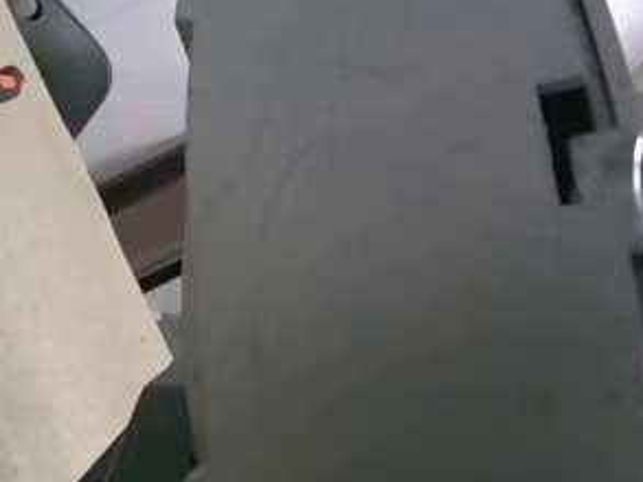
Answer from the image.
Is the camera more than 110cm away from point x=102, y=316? No.
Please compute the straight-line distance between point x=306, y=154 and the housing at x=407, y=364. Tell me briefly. Just about 1.8cm.
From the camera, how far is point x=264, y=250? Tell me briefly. Looks like 6.5cm.
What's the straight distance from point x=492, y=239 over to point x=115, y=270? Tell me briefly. 49.4cm
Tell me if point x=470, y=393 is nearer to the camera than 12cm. Yes.
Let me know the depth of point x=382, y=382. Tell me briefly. Point x=382, y=382 sits about 6.1cm away.
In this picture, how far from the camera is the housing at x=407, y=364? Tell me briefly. The housing at x=407, y=364 sits about 6.1cm away.
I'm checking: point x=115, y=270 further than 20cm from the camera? Yes.
